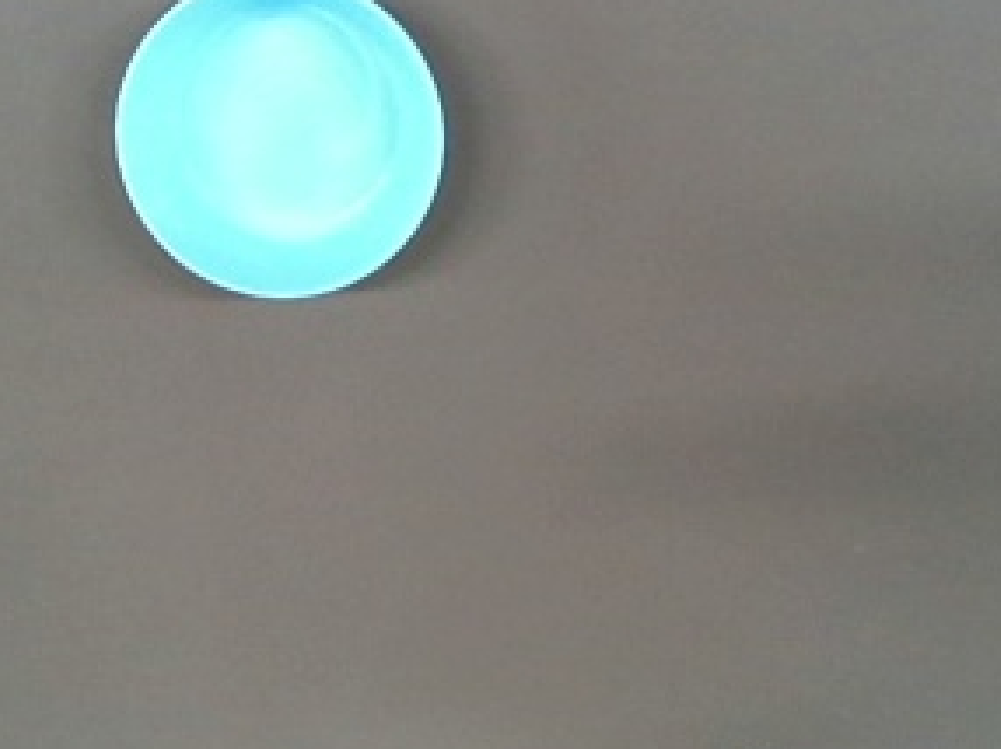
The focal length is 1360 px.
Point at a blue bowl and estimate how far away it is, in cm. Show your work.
Pixel: (285, 134)
Opposite edges: (113, 134), (446, 134)
Apparent size = 446 − 113 = 333 px
Real size ≈ 12.4 cm
Depth = focal length × real size / apparent size = 1360 × 12.4 / 333 = 50.6 cm
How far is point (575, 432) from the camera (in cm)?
57.0
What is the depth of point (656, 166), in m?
0.542
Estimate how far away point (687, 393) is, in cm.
56.6
